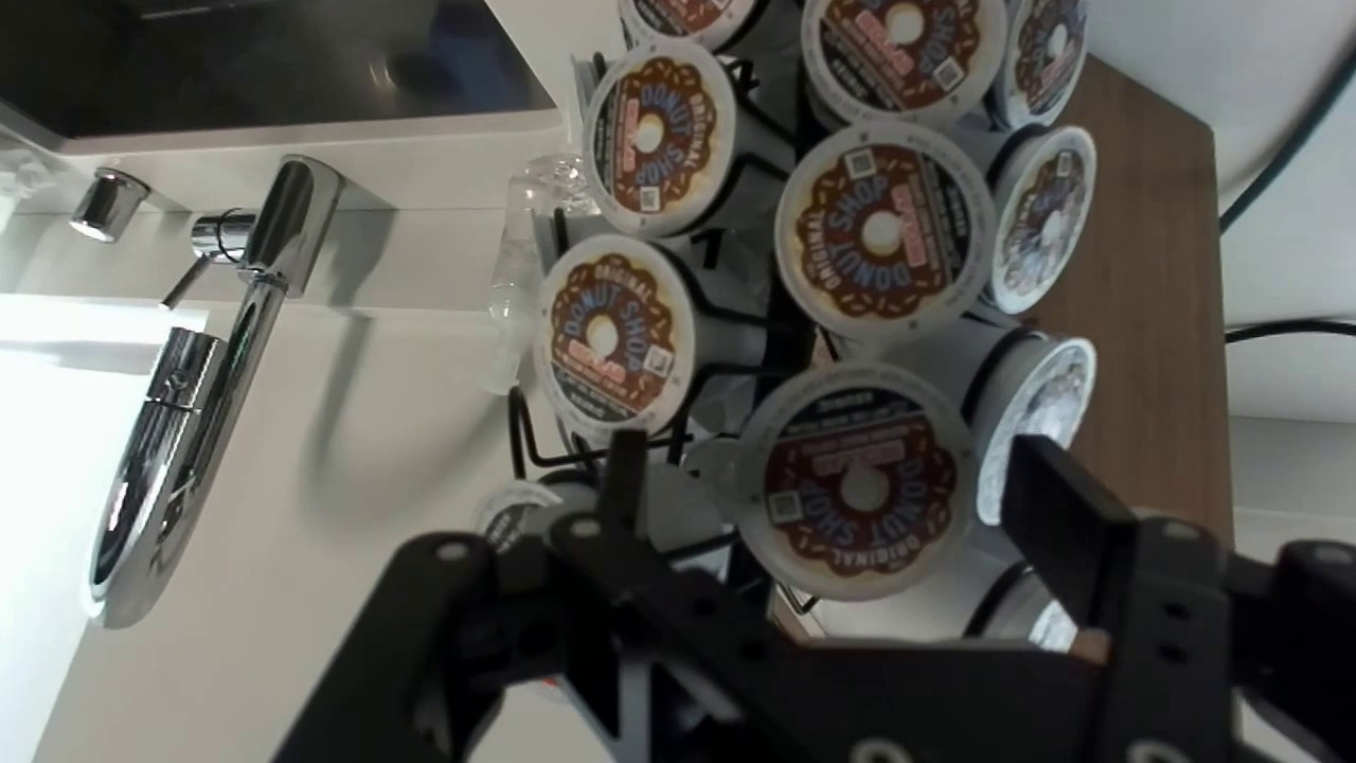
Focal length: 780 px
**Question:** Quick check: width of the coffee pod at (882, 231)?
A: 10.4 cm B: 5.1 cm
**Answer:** B: 5.1 cm

